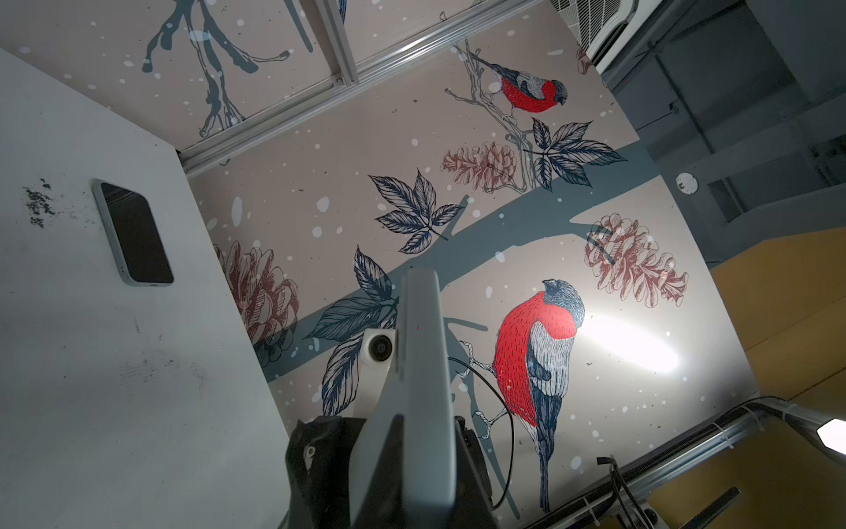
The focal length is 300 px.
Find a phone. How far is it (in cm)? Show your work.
Location: (124, 208)
Edges: (117, 186), (150, 285)
Apparent size = √((150 - 117)² + (285 - 186)²) = 104 px
True size ≈ 15.1 cm
Depth = focal length · true size / apparent size = 300 · 15.1 / 104 = 43.6 cm
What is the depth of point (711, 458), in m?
0.632
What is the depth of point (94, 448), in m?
0.294
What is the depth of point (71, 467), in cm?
27.1
